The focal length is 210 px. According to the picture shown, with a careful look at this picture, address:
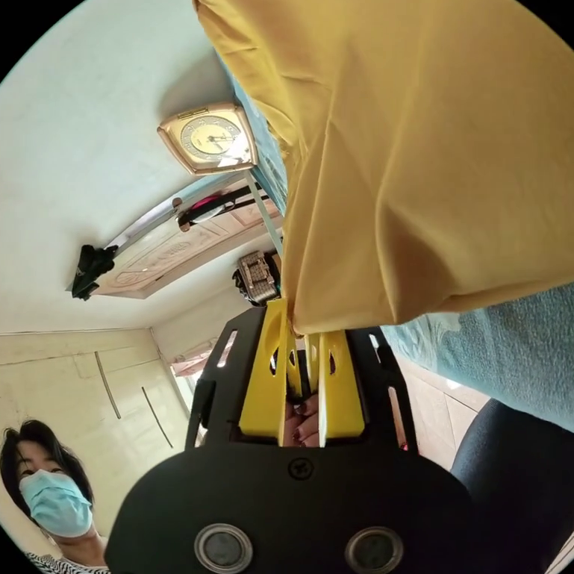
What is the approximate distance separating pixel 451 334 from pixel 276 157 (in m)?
0.661

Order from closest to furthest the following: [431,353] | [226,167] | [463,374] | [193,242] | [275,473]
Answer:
[275,473]
[463,374]
[431,353]
[226,167]
[193,242]

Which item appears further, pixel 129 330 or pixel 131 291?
pixel 129 330

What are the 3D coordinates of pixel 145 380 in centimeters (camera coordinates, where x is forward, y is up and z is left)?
(284.5, -149.5, 242.9)

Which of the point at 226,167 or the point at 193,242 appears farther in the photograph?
the point at 193,242

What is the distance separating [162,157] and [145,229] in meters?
0.545

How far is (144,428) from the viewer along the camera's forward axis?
2.354 metres

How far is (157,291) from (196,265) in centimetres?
66.3

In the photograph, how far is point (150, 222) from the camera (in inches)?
49.08

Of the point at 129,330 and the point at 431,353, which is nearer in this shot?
the point at 431,353

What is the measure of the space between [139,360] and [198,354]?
1076 millimetres

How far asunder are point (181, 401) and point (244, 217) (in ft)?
11.228

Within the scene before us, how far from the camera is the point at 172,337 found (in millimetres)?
3412

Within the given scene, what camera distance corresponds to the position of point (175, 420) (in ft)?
9.758

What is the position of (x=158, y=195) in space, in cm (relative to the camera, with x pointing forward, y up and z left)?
(113.8, 59.0, 81.9)

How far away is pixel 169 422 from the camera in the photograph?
9.343ft

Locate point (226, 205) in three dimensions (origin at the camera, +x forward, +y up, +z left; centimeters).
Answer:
(125.0, 51.5, 38.4)

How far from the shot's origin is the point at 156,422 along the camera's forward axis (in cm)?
262.0

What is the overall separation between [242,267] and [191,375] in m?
2.381

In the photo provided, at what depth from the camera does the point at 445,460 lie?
1304 millimetres

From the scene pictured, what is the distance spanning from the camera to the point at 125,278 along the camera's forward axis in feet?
5.576

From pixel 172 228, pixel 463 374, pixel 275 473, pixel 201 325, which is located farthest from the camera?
pixel 201 325

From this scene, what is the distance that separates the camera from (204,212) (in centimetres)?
123.5
